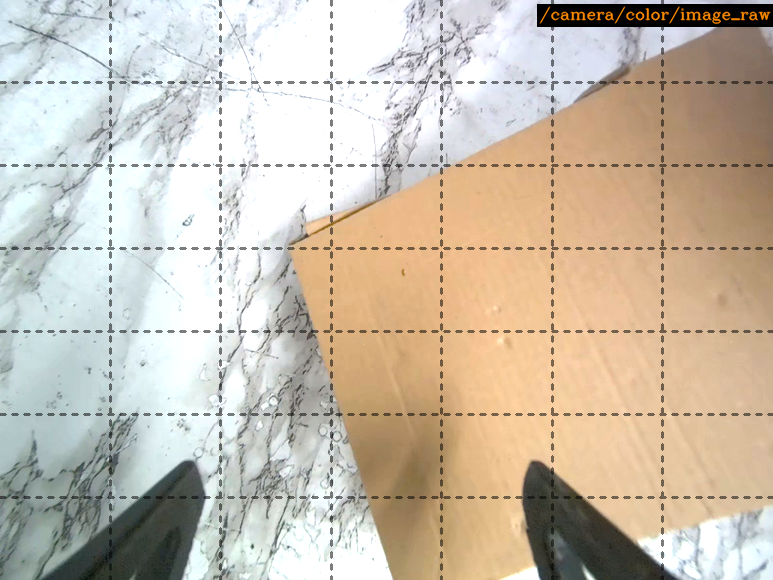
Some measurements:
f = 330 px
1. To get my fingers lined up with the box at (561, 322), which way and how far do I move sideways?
Right by 7.6 centimetres
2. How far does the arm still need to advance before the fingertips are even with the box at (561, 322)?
4.1 centimetres
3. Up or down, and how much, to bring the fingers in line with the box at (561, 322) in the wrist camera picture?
Up by 2.3 centimetres
